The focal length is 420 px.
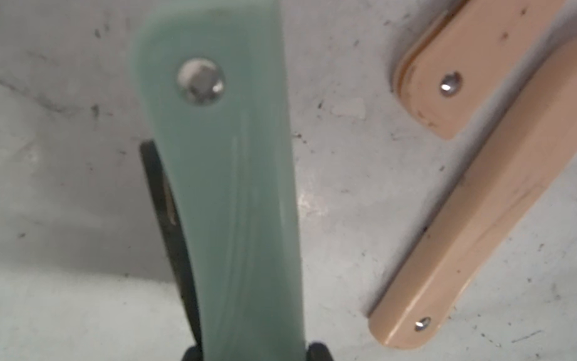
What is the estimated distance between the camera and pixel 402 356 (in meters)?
0.161

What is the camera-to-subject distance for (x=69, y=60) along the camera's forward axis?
75 millimetres

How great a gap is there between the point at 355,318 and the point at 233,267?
0.075 meters

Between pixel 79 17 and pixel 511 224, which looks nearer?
pixel 79 17

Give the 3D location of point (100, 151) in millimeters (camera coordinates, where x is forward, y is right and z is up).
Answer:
(87, -41, 6)

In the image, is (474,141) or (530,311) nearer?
(474,141)

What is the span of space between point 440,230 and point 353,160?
0.120 feet

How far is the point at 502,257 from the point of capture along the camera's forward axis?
15.1 centimetres

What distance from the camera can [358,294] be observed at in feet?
0.451

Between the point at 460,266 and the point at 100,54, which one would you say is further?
the point at 460,266

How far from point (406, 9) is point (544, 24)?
1.21 inches

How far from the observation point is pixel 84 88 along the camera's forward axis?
0.259ft

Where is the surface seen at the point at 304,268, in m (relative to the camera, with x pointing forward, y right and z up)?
(0.124, 0.004, -0.022)

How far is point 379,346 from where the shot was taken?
6.06 inches

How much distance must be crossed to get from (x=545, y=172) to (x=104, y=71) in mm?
115

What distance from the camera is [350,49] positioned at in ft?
0.312

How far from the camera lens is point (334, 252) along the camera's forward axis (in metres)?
0.125
